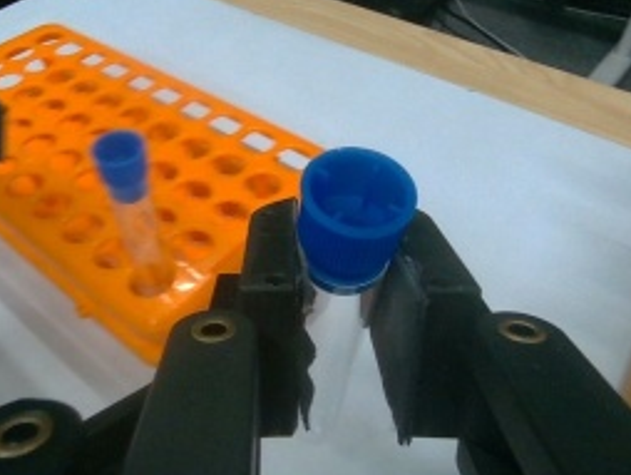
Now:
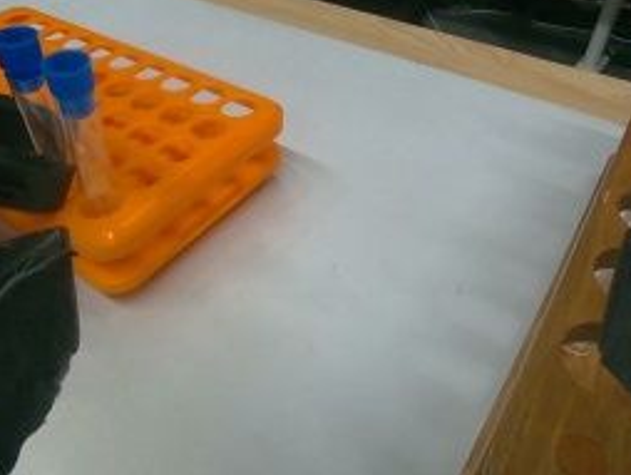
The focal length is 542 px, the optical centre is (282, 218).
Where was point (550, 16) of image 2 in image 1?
[582, 1]
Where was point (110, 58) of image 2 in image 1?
[153, 90]
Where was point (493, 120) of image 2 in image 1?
[554, 162]
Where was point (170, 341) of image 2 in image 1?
hidden
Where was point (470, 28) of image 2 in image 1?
[498, 13]
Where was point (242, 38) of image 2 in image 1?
[282, 54]
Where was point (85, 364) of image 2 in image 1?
hidden
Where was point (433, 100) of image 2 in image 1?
[489, 135]
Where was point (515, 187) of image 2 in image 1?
[582, 244]
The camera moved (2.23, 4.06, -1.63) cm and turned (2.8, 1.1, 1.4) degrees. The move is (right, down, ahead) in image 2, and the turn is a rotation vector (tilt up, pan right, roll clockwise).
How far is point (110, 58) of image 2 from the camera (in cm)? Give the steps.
Match in image 1: (153, 90)
Lens distortion: small
Corrected for the turn = (153, 90) rotated by (-2.8, -1.1, -1.4) degrees = (141, 120)
Parallax in y = 120 − 58 = 62 px
Pixels from centre = 120 − 218 = -98 px
Depth = (focal length × move down − pixels from centre × move ahead) / parallax = (542 × 4.06 − (-98) × (-1.63)) / 62 = (2200.52 − 159.74) / 62 = 2040.78 / 62 = 32.9 cm
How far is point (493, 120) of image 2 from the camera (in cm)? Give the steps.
Match in image 1: (554, 162)
Lens distortion: small
Corrected for the turn = (554, 162) rotated by (-2.8, -1.1, -1.4) degrees = (539, 183)
Parallax in y = 183 − 120 = 63 px
Pixels from centre = 183 − 218 = -35 px
Depth = (focal length × move down − pixels from centre × move ahead) / parallax = (542 × 4.06 − (-35) × (-1.63)) / 63 = (2200.52 − 57.05) / 63 = 2143.47 / 63 = 34.0 cm
